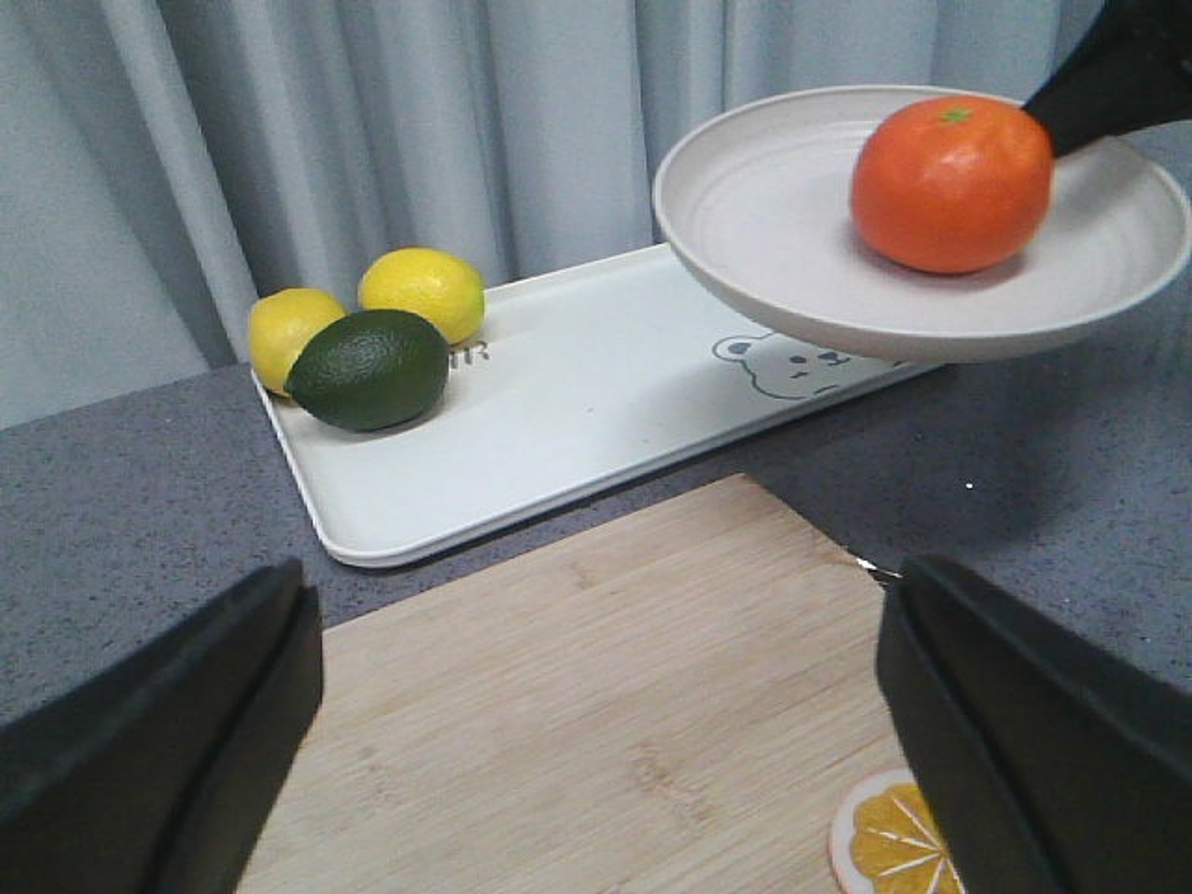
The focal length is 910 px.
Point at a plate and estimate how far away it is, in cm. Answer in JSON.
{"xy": [751, 190], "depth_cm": 41.7}
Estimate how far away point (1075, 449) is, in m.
0.438
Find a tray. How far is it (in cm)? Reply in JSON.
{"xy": [606, 371], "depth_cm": 54.9}
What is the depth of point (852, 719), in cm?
29.3
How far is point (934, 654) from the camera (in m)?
0.093
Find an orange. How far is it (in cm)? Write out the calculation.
Pixel: (954, 172)
Opposite edges: (952, 95), (952, 272)
Size in pixels = 272 − 95 = 177 px
True size ≈ 6.6 cm
Depth = focal length × true size ÷ size in pixels = 910 × 6.6 ÷ 177 = 33.9 cm
